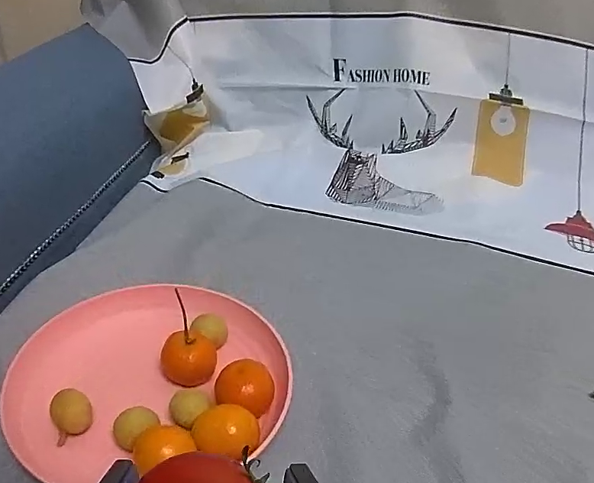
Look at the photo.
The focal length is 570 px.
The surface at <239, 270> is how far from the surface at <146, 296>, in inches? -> around 3.7 inches
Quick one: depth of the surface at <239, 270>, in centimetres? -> around 49.7 centimetres
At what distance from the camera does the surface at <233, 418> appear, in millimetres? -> around 320 millimetres
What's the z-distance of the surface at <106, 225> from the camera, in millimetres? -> around 549 millimetres
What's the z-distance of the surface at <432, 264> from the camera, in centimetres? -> around 50.8 centimetres
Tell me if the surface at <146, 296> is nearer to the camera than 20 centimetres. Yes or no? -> no
